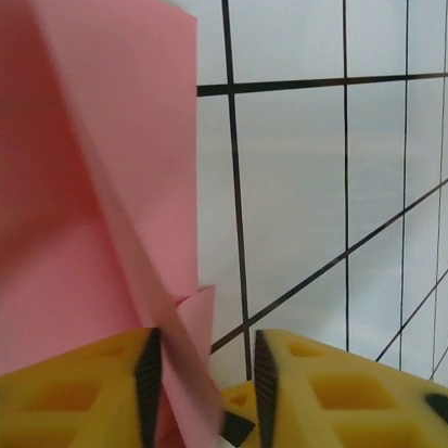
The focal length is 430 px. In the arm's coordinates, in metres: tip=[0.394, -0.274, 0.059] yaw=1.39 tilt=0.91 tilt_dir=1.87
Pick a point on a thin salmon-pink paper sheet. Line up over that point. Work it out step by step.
Thin salmon-pink paper sheet: at (28, 226)
Spot straight below the gripper: (85, 299)
Gap right in the picture ≈ -0.017 m
Gap up in the picture ≈ 0.024 m
Picture right, in the arm's axes = (cos(yaw), sin(yaw)) = (cos(1.39), sin(1.39)) = (0.180, 0.984)
Picture up, in the arm's axes = (-sin(yaw), cos(yaw)) = (-0.984, 0.180)
Move = gap right × picture right + gap up × picture up = -0.017 × (0.180, 0.984) + 0.024 × (-0.984, 0.180) = (-0.027, -0.012) m
New position = tip + move = (0.394, -0.274) + (-0.027, -0.012) = (0.367, -0.286) m
Length of the move = √((-0.027)² + (-0.012)²) = 0.030 m
Lined up already (within 0.02 m)? 0.030 ≥ 0.02, so no
